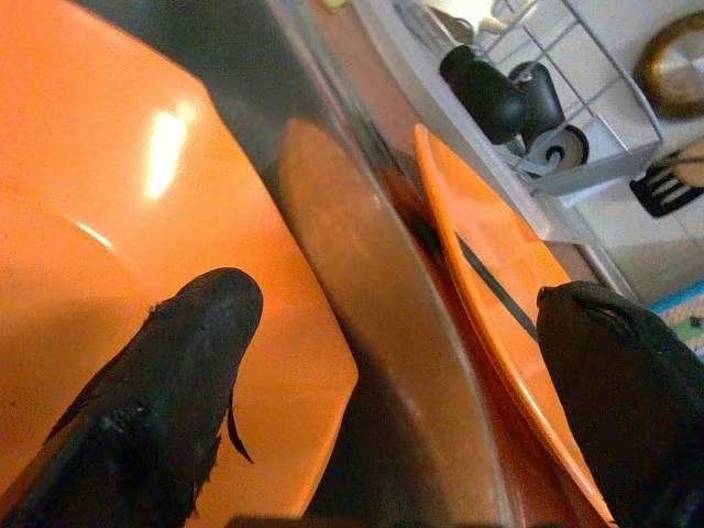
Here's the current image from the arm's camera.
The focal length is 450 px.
When you look at this photo, can you tell me which of the two, pixel (246,301) or pixel (44,270), is positioned farther away from the camera that took it?
Pixel (44,270)
I want to know how far pixel (683,455) is from the camera. Answer in inches.
2.4in
Check if pixel (426,300) is closer to camera than pixel (591,133). Write 1 for yes and 0 for no.
1
